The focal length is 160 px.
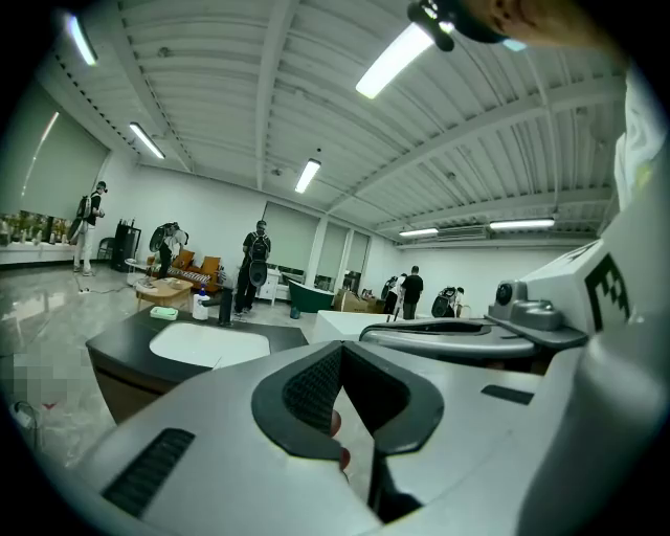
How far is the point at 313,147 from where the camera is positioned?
81.32 inches

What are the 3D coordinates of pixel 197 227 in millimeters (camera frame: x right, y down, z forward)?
(-3322, -918, 2945)

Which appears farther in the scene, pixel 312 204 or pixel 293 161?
pixel 312 204

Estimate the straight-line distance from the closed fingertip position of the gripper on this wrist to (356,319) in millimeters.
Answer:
1957

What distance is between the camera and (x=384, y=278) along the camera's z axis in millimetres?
5251

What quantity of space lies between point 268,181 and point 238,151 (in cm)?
114.0

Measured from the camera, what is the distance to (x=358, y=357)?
0.085 m

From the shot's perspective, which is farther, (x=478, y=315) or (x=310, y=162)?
(x=478, y=315)

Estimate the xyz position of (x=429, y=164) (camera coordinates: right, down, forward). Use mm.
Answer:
(1318, -1471, 1866)

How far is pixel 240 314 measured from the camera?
2432 mm

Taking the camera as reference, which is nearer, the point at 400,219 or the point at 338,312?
the point at 338,312

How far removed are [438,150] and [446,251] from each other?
10.990 ft

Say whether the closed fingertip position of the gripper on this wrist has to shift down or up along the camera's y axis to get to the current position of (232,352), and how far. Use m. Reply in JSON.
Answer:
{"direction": "down", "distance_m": 0.259}

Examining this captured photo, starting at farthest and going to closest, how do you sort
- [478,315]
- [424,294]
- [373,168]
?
1. [424,294]
2. [478,315]
3. [373,168]

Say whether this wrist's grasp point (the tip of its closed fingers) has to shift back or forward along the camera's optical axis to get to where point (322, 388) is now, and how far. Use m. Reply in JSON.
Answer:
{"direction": "back", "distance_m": 0.032}

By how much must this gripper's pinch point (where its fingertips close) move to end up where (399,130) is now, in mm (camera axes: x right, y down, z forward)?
(714, -1672, 1351)

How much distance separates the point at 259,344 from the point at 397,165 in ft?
8.407

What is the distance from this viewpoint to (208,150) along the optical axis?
2127 mm

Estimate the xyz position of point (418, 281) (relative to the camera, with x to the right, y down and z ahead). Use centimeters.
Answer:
(183.7, 33.6, 340.8)

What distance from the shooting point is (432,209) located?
123.62 inches

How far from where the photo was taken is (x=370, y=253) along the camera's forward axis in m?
4.998

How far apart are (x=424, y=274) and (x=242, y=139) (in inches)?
214.08

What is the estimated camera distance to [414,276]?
11.325ft

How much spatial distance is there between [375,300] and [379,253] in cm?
155.9

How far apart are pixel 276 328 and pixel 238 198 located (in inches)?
155.32

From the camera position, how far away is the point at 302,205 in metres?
4.151

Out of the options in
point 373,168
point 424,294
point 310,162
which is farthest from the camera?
point 424,294
